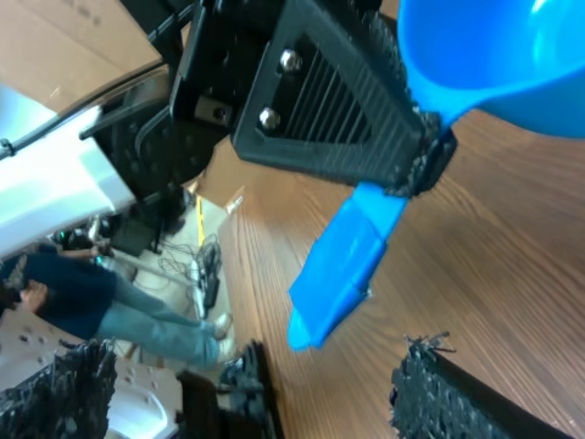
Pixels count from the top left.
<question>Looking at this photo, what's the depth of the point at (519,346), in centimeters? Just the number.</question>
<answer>34.6</answer>
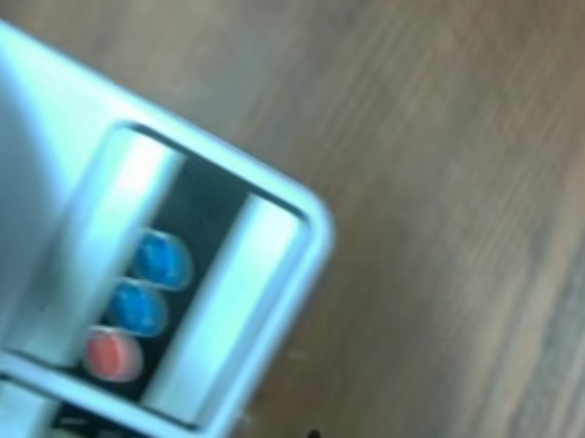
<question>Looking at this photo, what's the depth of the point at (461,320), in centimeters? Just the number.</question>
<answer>19.5</answer>
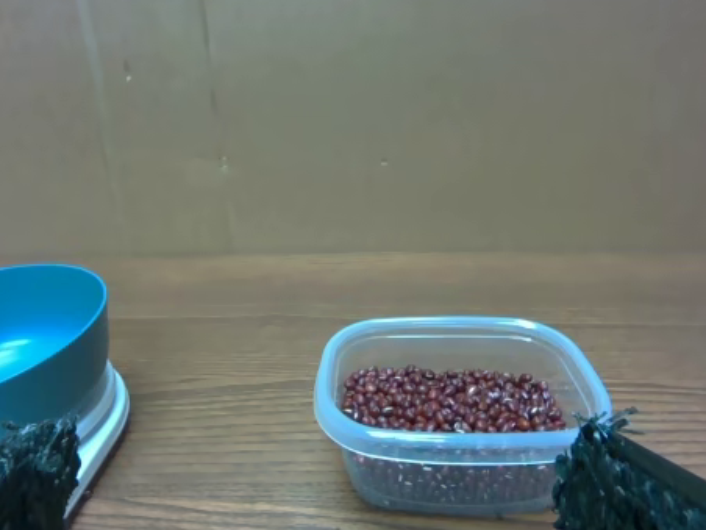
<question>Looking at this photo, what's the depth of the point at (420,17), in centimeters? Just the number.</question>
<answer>53.2</answer>
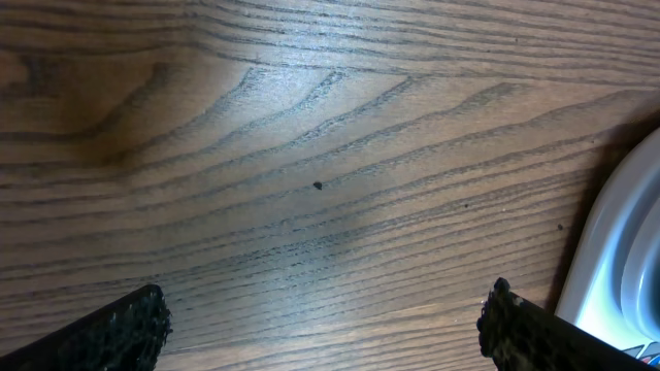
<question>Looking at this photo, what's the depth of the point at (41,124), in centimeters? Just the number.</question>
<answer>10.7</answer>
